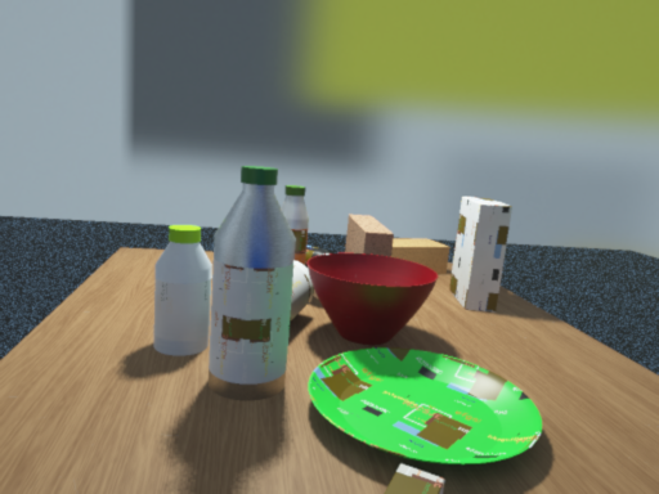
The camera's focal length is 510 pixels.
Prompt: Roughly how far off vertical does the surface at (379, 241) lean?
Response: Around 0°.

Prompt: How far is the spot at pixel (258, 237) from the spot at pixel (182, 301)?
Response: Around 13 centimeters.

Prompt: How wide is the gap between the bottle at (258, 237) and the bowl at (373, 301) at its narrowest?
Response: Around 7 centimeters.

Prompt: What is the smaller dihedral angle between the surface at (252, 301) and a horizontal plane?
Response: Around 90°.

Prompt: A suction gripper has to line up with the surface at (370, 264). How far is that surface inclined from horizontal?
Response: Around 71°.

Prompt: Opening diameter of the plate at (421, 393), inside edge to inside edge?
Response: Around 18 centimeters.

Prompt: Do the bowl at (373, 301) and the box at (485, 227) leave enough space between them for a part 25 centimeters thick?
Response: No.

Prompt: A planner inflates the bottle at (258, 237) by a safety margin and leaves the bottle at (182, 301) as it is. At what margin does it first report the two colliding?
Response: Around 4 centimeters.

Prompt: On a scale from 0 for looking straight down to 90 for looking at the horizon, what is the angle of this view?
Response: Around 79°.

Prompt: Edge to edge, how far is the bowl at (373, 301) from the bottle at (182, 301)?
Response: Around 10 centimeters.

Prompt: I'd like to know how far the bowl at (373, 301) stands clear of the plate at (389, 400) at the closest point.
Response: Around 3 centimeters.

